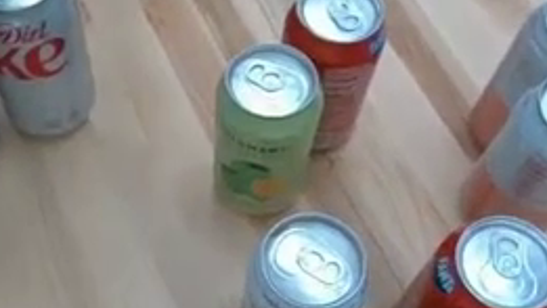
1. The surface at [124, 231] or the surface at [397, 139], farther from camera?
The surface at [397, 139]
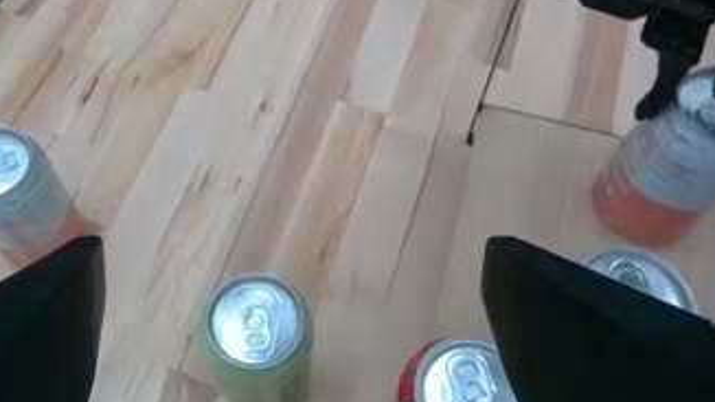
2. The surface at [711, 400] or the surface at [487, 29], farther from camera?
The surface at [487, 29]
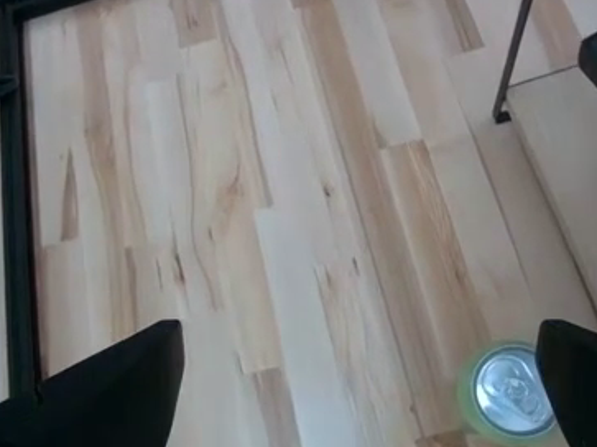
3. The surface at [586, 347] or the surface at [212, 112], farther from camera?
The surface at [212, 112]
